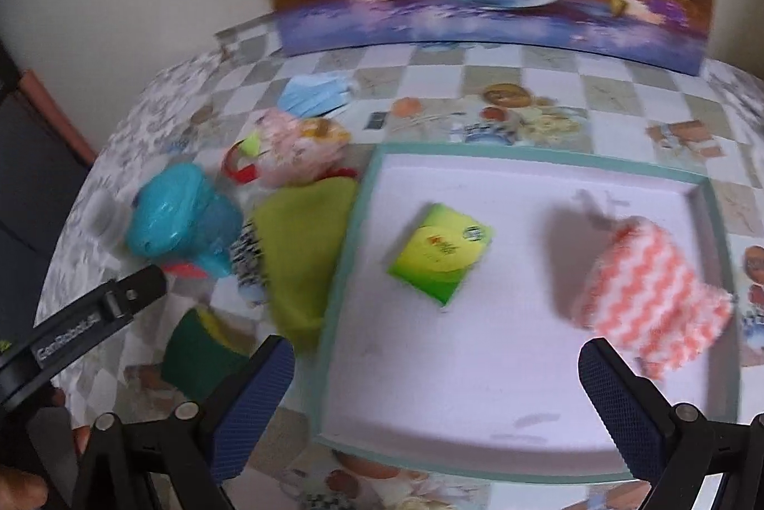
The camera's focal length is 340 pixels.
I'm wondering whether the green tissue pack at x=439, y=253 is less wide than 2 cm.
No.
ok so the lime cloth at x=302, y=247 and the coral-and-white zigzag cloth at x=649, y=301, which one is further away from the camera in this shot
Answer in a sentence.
My answer is the lime cloth.
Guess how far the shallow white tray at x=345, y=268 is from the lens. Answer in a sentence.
The shallow white tray at x=345, y=268 sits about 23.5 cm away.
